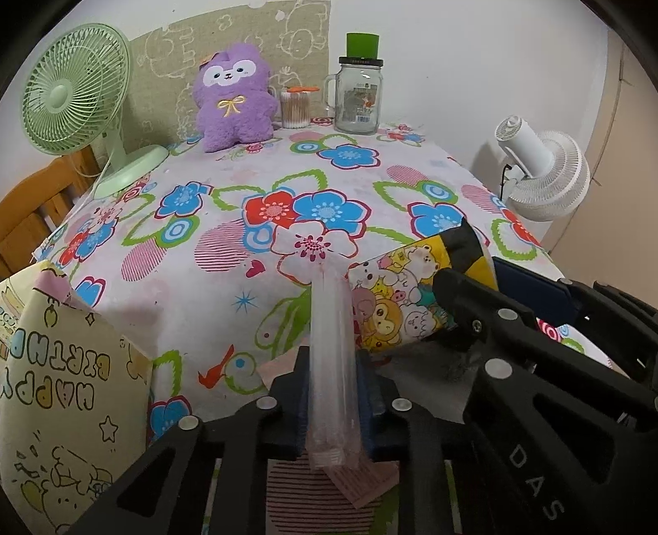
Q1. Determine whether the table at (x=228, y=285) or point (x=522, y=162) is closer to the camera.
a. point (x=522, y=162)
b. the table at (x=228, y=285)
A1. b.

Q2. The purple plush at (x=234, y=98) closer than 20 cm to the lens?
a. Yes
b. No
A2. b.

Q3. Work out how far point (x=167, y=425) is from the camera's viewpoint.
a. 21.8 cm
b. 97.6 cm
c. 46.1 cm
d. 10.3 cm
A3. d.

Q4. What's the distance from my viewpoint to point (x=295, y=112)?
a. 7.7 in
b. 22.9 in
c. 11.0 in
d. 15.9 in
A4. d.

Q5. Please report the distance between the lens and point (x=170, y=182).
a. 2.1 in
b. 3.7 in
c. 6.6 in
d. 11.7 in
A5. d.

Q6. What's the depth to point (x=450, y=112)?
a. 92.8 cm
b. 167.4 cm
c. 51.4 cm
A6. c.

